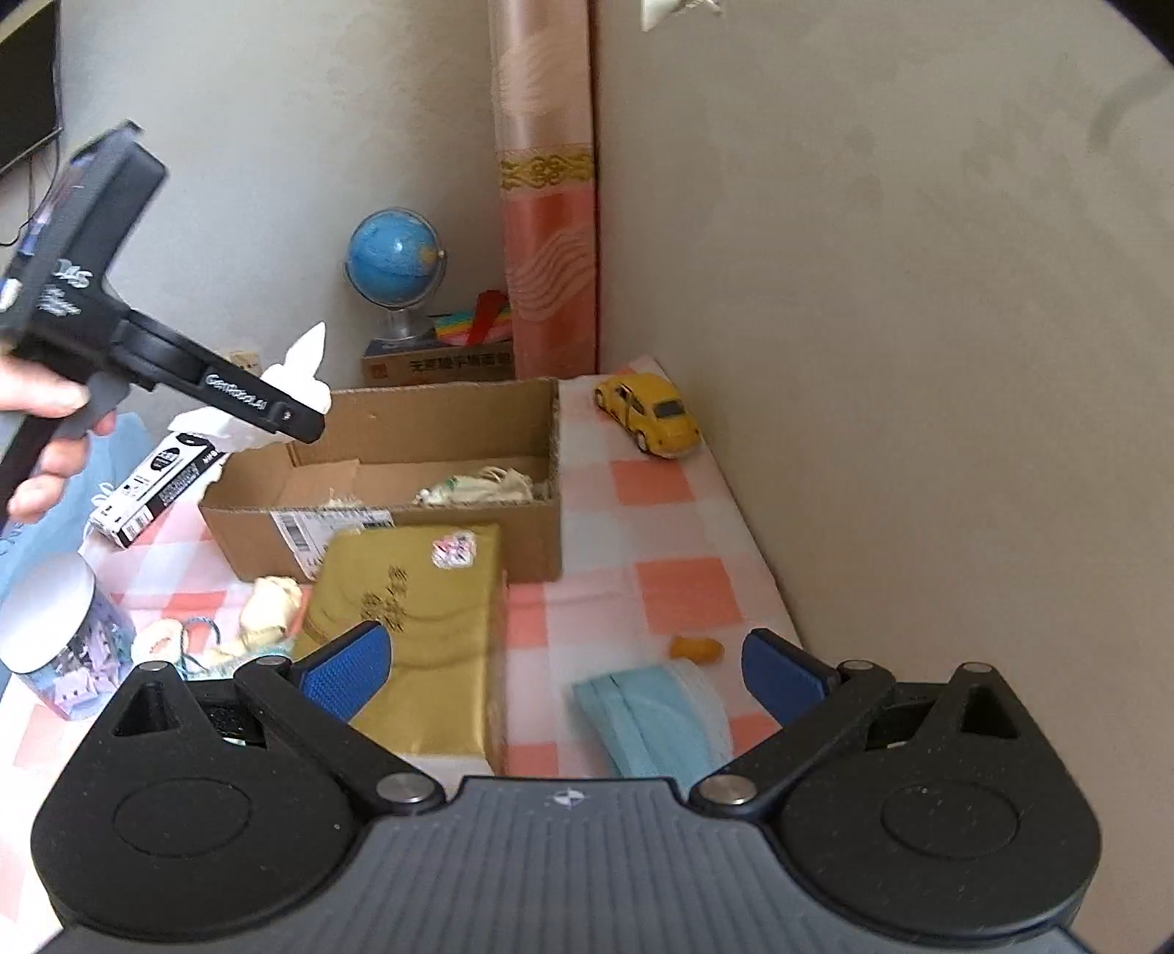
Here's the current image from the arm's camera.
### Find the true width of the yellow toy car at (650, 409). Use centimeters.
roughly 5.2cm

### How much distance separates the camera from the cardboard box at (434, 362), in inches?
roughly 42.3in

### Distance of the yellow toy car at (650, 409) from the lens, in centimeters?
roughly 41.9cm

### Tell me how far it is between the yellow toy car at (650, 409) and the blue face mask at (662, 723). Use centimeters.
roughly 26.4cm

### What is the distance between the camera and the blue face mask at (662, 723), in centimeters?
roughly 21.4cm

